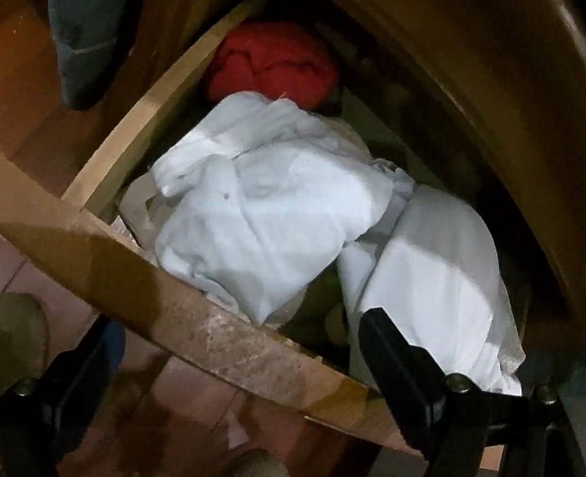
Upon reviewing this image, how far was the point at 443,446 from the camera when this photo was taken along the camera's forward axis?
0.182 feet

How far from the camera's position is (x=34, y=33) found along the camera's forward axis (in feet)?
1.11

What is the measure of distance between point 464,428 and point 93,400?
91mm

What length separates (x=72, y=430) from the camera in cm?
6.0

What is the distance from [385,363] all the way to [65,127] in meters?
0.46

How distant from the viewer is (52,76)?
0.35m

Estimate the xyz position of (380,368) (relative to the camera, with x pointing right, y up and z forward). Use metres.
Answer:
(0.027, -0.039, 0.096)

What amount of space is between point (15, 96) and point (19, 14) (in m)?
0.17

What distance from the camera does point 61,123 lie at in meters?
0.36

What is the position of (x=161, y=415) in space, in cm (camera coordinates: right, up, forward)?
(-16.4, -23.9, 38.4)

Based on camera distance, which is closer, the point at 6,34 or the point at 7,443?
the point at 7,443

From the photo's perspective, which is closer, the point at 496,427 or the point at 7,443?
the point at 7,443

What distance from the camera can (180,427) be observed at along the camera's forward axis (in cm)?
39.3

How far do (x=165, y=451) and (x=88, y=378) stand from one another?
1.359 ft

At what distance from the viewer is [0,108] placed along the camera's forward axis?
312 mm

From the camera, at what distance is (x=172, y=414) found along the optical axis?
39.0 centimetres
